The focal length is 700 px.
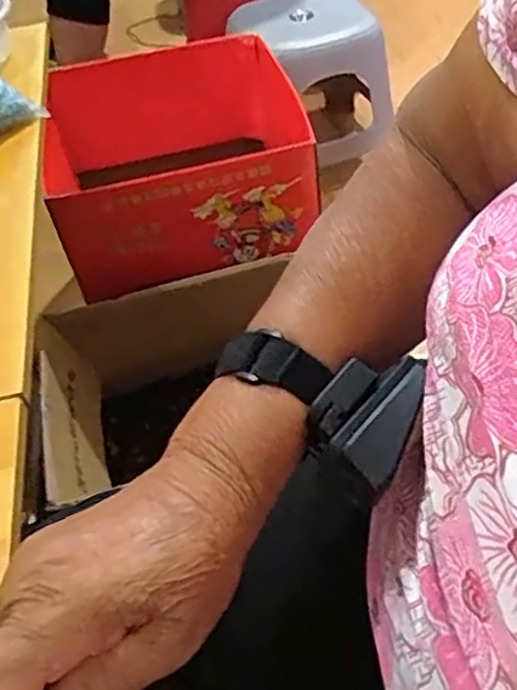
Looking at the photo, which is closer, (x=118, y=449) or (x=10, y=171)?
(x=10, y=171)

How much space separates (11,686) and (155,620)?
0.048 metres

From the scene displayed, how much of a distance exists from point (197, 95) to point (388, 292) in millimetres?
942

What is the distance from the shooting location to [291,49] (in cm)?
120.9

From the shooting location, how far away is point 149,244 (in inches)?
37.30

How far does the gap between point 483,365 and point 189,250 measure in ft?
2.564

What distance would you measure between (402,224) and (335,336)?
62 millimetres

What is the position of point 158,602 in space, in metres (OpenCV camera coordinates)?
(-0.034, 0.089, 0.251)

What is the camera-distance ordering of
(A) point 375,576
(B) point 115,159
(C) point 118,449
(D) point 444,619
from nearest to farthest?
(D) point 444,619 → (A) point 375,576 → (C) point 118,449 → (B) point 115,159

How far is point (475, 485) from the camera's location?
23.7 cm

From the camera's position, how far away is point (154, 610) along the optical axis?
0.251m

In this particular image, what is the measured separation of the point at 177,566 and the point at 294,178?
0.741 meters

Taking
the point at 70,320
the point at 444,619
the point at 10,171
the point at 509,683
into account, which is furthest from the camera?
the point at 70,320

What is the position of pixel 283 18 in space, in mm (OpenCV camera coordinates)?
(47, -617, 1289)

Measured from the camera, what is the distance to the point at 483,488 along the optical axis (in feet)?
0.770

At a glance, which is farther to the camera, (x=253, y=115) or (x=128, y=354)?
(x=253, y=115)

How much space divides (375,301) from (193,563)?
14.1 cm

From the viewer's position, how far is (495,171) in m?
0.288

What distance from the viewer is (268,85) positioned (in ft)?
3.931

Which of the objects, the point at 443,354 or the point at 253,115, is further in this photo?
the point at 253,115

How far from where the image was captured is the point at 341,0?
4.490 ft

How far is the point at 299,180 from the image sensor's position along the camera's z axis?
933 mm

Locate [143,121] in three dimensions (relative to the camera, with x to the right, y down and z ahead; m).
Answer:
(-0.191, -0.375, 1.168)
